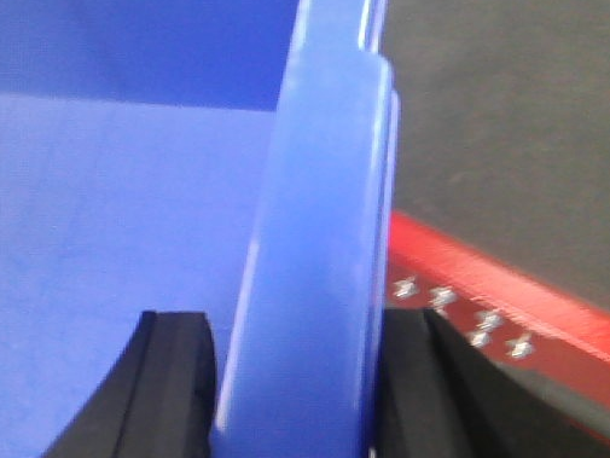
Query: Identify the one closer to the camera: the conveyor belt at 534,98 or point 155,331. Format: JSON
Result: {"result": "point 155,331"}
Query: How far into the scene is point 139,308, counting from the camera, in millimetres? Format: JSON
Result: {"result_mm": 278}
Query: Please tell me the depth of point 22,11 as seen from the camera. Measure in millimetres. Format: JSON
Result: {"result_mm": 265}
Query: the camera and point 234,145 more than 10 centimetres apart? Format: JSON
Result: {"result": true}
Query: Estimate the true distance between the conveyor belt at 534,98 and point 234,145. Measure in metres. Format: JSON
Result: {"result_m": 0.363}
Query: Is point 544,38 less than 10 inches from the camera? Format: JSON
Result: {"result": false}
